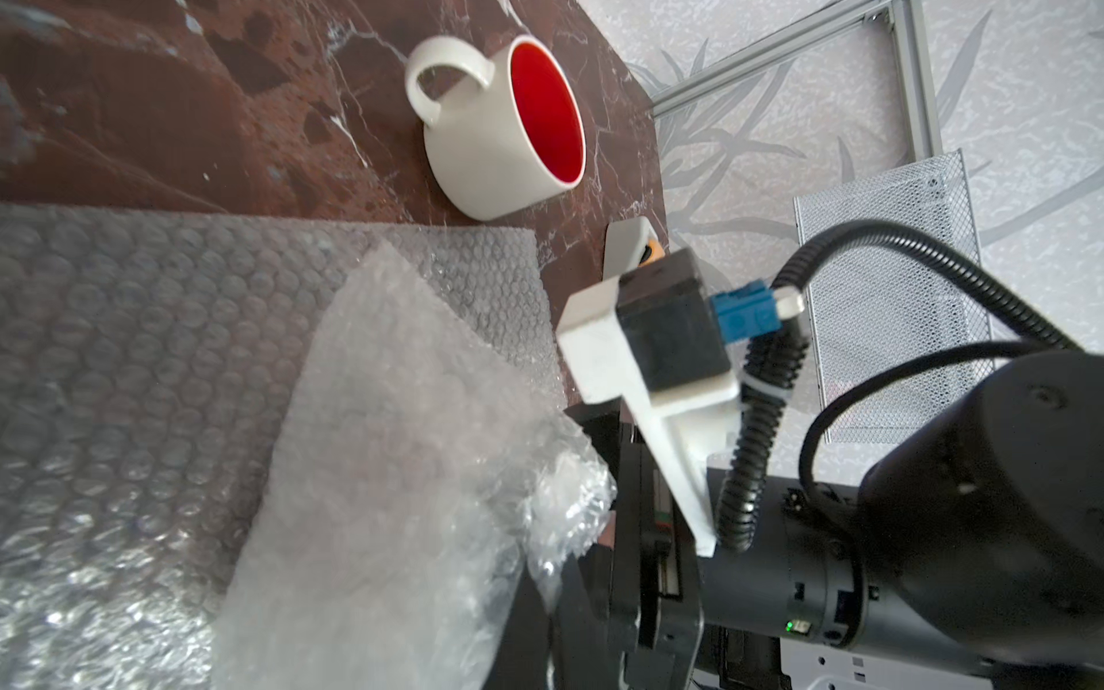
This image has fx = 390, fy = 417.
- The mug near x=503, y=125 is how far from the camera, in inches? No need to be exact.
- 9in
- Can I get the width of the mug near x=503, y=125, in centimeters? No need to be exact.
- 11cm
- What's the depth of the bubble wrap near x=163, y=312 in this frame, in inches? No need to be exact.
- 6in
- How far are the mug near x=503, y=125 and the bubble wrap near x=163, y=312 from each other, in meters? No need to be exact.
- 0.18m
